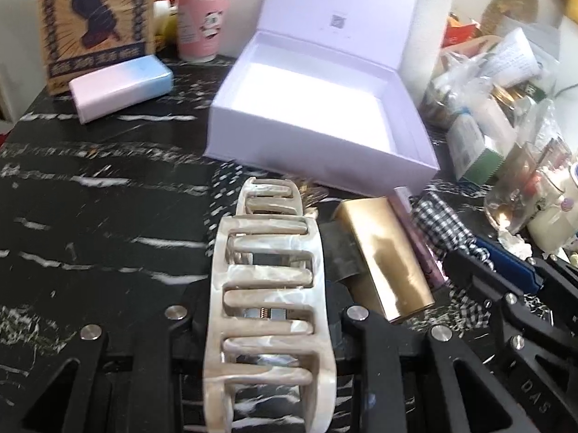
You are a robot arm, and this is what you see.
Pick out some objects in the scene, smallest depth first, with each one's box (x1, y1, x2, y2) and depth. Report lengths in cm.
1. black white checkered scrunchie: [412, 192, 495, 329], 14.3 cm
2. gold box: [335, 198, 434, 321], 17.5 cm
3. pink blue box: [69, 55, 173, 123], 26.3 cm
4. green white box: [446, 112, 504, 186], 29.4 cm

